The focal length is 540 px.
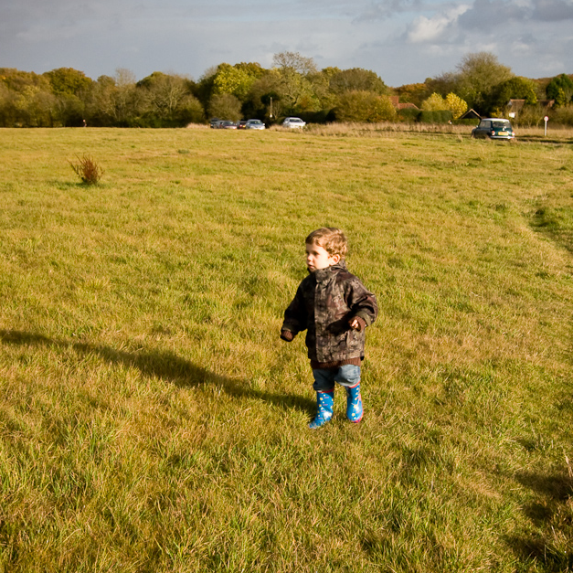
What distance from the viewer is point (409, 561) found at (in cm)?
262

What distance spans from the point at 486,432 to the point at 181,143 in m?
30.2

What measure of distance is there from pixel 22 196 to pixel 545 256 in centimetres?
1178

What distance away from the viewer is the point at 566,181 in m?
19.0

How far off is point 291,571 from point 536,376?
10.8 ft

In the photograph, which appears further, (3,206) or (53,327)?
(3,206)

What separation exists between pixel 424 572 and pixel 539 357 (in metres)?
3.37

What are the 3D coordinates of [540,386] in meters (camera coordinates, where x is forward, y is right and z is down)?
(4.72, 2.28, 0.89)

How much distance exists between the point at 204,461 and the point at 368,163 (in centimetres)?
2109

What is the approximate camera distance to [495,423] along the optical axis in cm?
402

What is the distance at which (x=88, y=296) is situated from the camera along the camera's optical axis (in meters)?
6.54

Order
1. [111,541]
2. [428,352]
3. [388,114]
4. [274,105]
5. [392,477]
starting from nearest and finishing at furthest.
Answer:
1. [111,541]
2. [392,477]
3. [428,352]
4. [388,114]
5. [274,105]

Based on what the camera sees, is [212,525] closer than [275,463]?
Yes

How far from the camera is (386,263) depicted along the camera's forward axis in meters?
8.40

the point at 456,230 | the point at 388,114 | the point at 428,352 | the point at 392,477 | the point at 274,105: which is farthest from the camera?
the point at 274,105

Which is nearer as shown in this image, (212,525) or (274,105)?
(212,525)

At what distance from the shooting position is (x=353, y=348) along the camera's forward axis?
12.6ft

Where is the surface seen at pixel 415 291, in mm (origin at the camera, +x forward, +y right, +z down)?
(7150, 1734, 62)

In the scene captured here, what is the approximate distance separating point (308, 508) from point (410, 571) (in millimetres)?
656

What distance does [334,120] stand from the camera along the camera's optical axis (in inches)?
2339

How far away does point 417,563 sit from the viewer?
2604 millimetres

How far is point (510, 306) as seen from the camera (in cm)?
678

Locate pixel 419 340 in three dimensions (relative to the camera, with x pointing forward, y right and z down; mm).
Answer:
(5614, 1411, 570)
